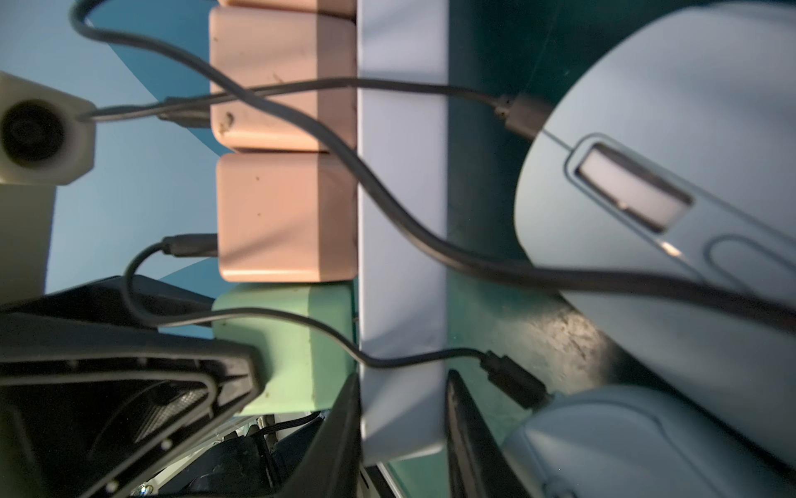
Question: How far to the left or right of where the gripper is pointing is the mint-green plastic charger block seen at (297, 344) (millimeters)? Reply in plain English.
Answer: Something like 33 mm to the left.

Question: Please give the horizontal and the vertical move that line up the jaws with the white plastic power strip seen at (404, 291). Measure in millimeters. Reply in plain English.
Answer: That's 2 mm to the right and 37 mm up.

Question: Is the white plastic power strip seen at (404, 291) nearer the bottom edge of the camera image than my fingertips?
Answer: No.

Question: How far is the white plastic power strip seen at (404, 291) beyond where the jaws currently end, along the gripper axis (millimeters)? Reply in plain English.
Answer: Close to 6 mm.

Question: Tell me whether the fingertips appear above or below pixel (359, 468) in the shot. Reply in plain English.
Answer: In the shot, the fingertips are above pixel (359, 468).

